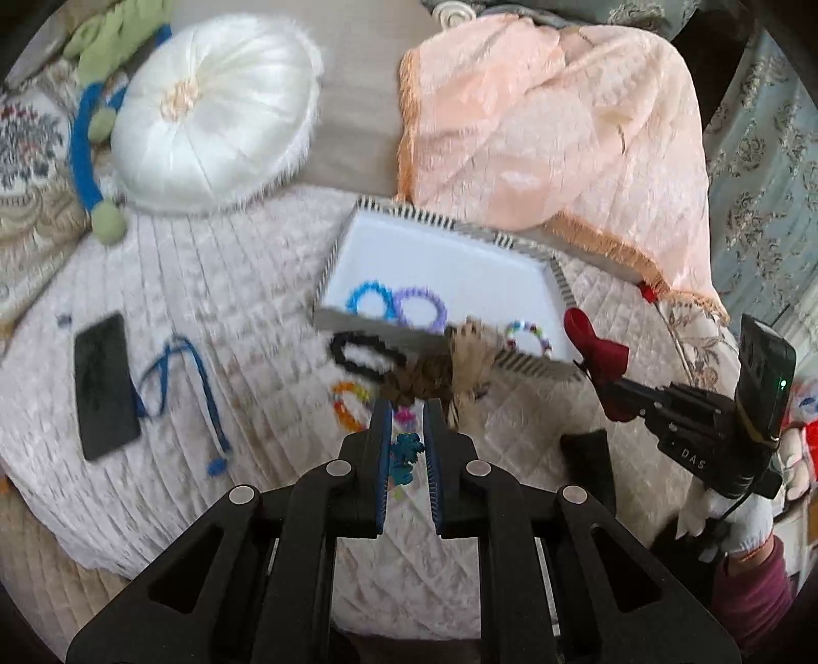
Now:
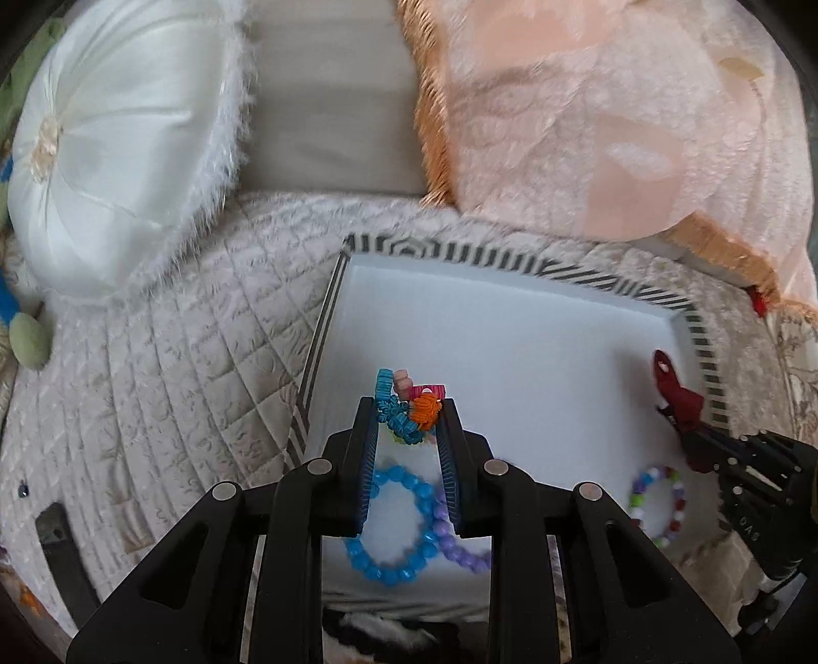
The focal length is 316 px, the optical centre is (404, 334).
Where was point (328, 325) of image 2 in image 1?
[348, 228]
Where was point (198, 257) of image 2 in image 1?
[262, 202]
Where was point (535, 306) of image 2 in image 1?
[448, 245]
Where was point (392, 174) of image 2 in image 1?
[378, 183]
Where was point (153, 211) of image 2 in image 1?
[258, 162]
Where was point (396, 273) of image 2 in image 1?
[378, 222]
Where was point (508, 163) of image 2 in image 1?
[443, 180]
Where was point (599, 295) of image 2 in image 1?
[487, 246]
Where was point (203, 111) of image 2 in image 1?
[298, 120]
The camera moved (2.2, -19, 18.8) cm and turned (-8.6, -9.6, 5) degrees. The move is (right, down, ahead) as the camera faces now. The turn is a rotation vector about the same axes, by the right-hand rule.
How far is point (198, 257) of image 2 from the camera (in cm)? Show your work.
Same point in image 1: (262, 202)
Lens distortion: too large to triangulate
Depth ≈ 25.1 cm
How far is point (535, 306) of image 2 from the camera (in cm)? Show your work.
Same point in image 1: (448, 245)
Lens distortion: too large to triangulate
Depth ≈ 23.3 cm
